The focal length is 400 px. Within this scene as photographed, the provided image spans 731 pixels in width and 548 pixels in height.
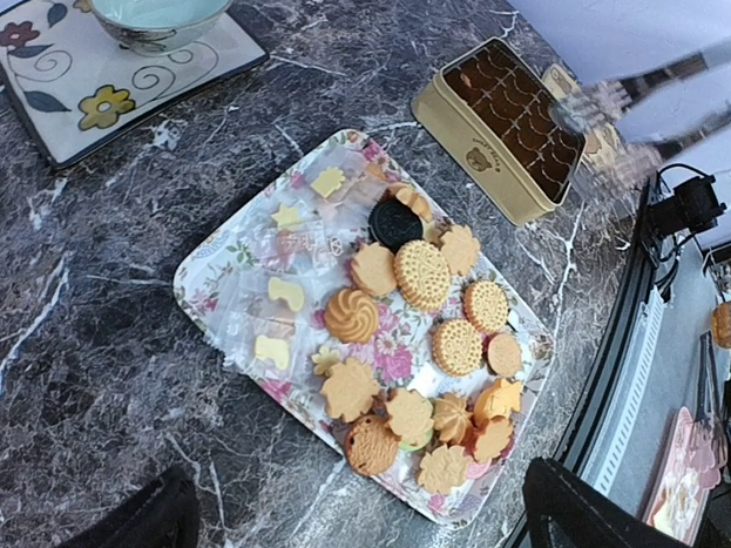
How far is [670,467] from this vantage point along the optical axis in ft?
1.448

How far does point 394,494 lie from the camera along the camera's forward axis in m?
0.274

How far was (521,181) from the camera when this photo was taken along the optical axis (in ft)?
1.207

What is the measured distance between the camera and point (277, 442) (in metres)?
0.251

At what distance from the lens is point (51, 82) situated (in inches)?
8.94

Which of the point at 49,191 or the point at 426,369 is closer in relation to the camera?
the point at 49,191

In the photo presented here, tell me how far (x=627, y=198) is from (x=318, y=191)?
561 millimetres

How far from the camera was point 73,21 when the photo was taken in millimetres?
247

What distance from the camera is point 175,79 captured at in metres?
0.276

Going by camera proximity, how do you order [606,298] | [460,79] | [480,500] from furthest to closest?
[606,298] > [460,79] > [480,500]

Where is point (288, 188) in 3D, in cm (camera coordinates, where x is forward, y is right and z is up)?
(29.4, -5.8, 6.4)

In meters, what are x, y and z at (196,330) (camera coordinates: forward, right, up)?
(0.249, -0.112, -0.037)

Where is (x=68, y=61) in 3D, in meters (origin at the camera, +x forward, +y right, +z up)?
(0.239, -0.246, 0.179)

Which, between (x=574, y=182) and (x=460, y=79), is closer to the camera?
(x=460, y=79)

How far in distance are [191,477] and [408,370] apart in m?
0.177

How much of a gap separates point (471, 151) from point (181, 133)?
0.891 feet

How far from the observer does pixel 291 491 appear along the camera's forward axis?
24.4 centimetres

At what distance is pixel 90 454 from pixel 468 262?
1.068 feet

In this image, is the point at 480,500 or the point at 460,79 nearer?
the point at 480,500

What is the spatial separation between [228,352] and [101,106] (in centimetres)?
21.4

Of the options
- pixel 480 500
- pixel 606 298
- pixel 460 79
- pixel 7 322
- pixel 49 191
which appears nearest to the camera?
pixel 7 322

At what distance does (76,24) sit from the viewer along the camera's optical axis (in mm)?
248

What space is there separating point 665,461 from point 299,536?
535mm
